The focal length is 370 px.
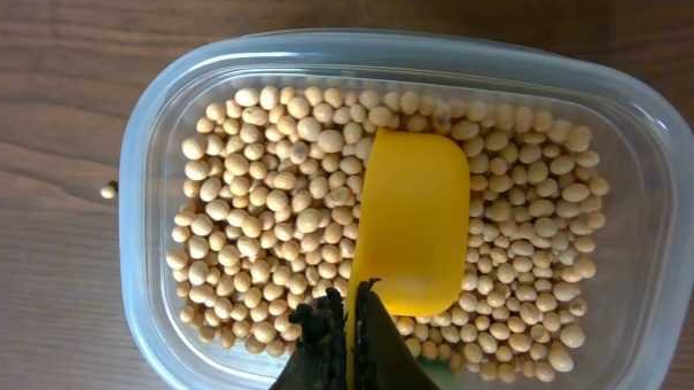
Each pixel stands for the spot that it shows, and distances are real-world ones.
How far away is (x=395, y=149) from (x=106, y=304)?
183mm

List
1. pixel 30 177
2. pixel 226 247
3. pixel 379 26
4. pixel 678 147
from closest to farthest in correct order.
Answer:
pixel 678 147, pixel 226 247, pixel 379 26, pixel 30 177

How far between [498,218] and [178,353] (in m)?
0.115

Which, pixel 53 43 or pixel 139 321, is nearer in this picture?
pixel 139 321

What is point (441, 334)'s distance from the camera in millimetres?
139

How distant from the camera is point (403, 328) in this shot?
0.136m

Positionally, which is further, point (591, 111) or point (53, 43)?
point (53, 43)

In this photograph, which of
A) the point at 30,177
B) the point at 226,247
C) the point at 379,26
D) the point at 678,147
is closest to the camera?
the point at 678,147

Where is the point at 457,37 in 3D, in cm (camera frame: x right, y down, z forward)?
(4.8, -6.8, 16.1)

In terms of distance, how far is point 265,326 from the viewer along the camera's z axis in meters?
0.130

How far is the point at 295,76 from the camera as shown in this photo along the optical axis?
0.113 meters

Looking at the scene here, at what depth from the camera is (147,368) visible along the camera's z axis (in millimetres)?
203

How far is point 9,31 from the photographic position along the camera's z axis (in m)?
0.174

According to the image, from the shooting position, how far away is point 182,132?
0.115 metres

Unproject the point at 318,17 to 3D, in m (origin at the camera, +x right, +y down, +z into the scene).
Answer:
(-0.013, -0.079, 0.164)

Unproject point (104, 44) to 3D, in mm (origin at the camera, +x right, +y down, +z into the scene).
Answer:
(-115, -72, 172)

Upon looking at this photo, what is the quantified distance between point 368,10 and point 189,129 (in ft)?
0.313

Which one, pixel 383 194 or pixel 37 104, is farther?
pixel 37 104

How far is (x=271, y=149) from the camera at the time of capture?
0.125 metres

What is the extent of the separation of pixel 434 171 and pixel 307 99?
4.6 cm

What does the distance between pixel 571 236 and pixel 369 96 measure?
0.267ft

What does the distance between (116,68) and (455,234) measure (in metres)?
0.172

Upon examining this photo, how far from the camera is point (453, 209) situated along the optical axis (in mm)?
112
